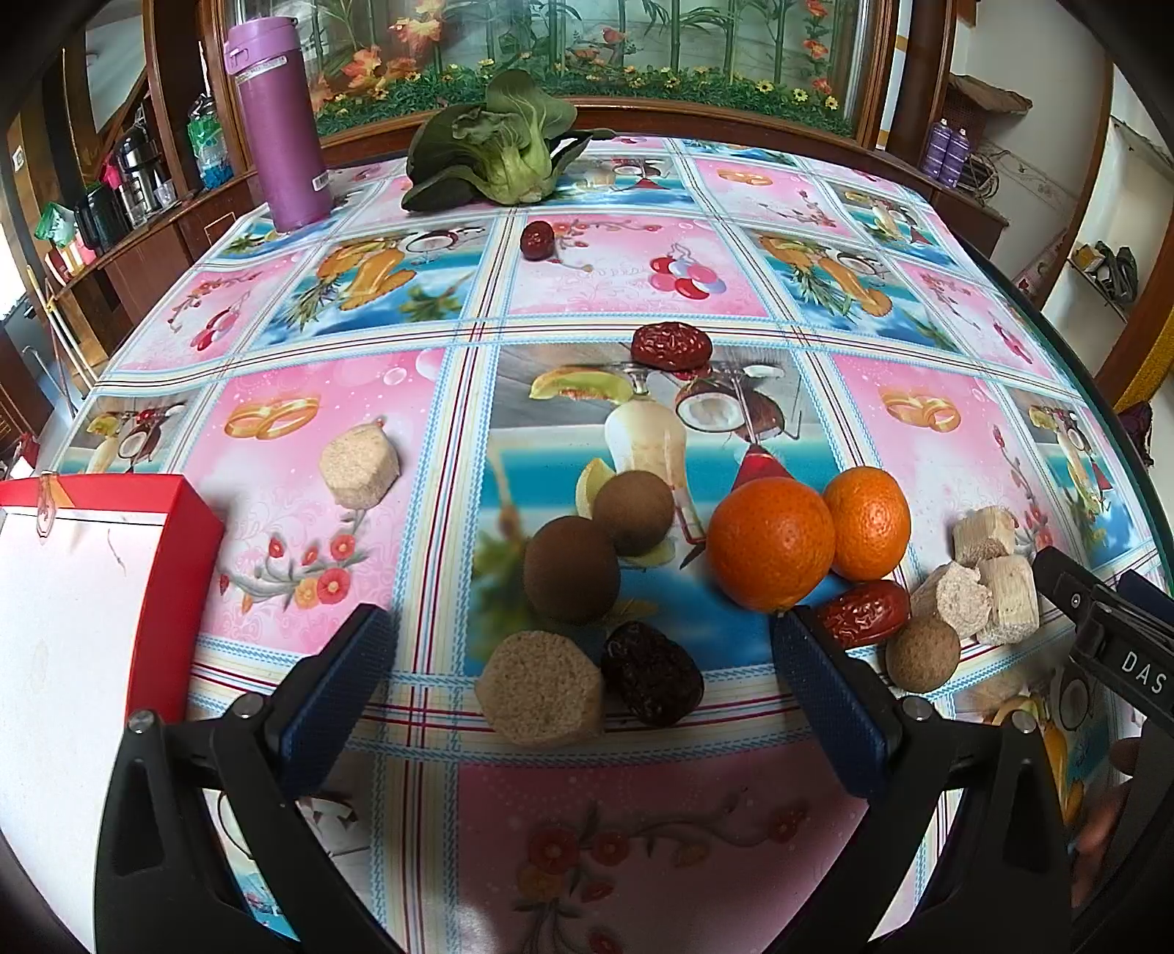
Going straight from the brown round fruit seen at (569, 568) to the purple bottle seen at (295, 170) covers 16.1 in.
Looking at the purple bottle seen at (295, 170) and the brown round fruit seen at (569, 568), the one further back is the purple bottle.
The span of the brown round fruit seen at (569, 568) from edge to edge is 0.9 in.
